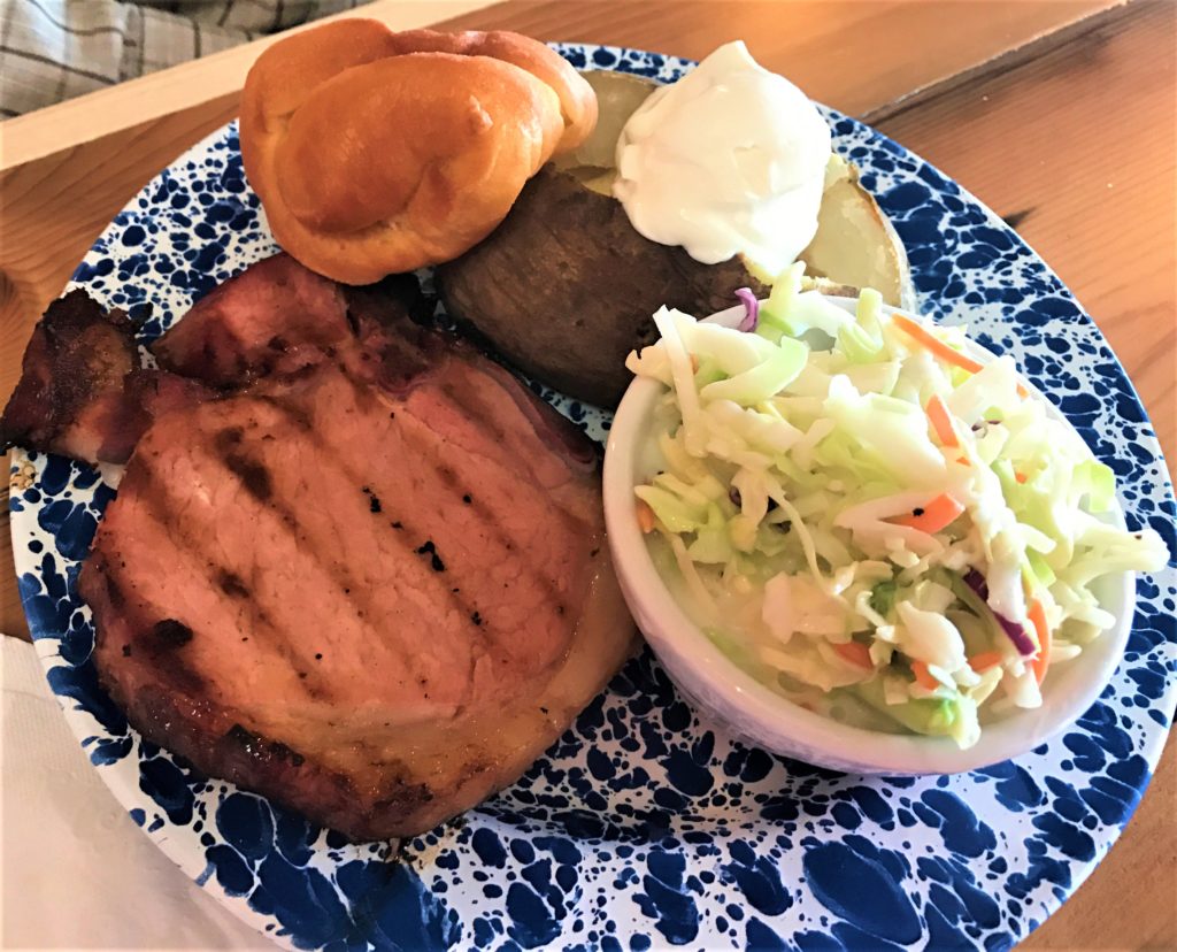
Question: width of the white bowl?
a: 15 cm
b: 10 cm
c: 4 cm
d: 6 cm
Answer: b: 10 cm

Question: width of the shredded cabbage?
a: 11 cm
b: 21 cm
c: 40 cm
Answer: a: 11 cm

Question: width of the grilled pork chop?
a: 8 cm
b: 12 cm
c: 17 cm
d: 25 cm
Answer: b: 12 cm

Question: width of the baked potato?
a: 3 cm
b: 14 cm
c: 8 cm
d: 5 cm
Answer: c: 8 cm

Question: Please tell me whether the baked potato or the white bowl is farther from the camera.
a: the white bowl
b: the baked potato
Answer: b: the baked potato

